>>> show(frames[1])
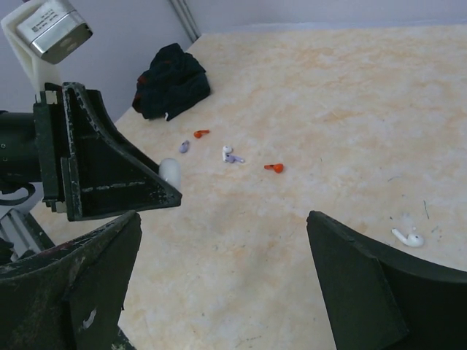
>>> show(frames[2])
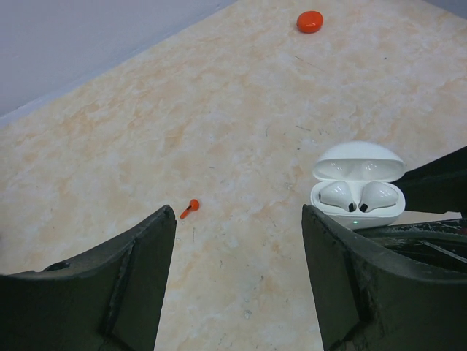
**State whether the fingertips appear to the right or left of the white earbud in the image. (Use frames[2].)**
Left.

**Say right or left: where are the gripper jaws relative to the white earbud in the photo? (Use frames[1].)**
Left.

